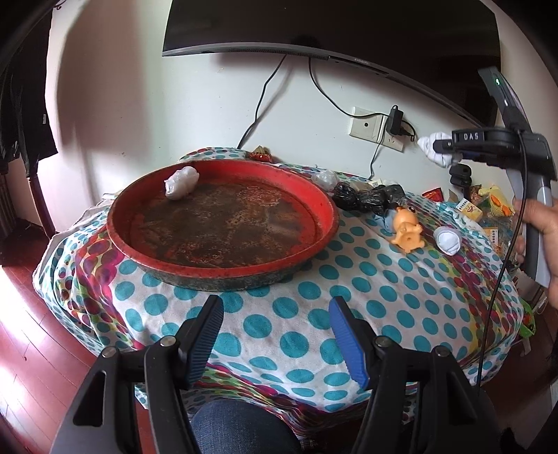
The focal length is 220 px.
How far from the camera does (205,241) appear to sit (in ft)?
0.84

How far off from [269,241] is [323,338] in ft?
0.46

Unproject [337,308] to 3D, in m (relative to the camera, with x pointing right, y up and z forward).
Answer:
(0.032, -0.034, 0.104)

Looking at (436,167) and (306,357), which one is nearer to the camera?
(306,357)

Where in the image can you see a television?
[331, 27]

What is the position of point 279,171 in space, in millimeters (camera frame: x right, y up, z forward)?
(8, 136, 403)

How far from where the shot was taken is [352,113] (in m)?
0.47

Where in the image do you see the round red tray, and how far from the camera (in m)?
(115, 223), 0.208 m

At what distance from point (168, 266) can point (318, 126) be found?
52.2 cm

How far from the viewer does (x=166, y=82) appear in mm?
447

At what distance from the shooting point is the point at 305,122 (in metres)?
0.51

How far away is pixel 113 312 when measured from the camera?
18.0 centimetres

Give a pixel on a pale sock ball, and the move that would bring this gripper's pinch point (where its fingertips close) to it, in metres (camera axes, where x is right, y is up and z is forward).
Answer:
[447,239], offset (0.317, 0.038, 0.169)

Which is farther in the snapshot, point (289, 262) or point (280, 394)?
point (280, 394)

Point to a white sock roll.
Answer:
[181, 182]

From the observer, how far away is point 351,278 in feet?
0.78

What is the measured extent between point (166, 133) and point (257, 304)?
62.1 cm

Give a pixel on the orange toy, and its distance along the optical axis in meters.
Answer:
[406,227], 0.280 meters

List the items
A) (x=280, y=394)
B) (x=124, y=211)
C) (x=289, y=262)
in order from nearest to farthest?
(x=289, y=262), (x=280, y=394), (x=124, y=211)

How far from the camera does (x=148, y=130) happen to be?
537 millimetres

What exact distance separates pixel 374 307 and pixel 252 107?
54.5 cm

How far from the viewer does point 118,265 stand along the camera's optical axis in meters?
0.20

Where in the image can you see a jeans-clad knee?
[237,429]
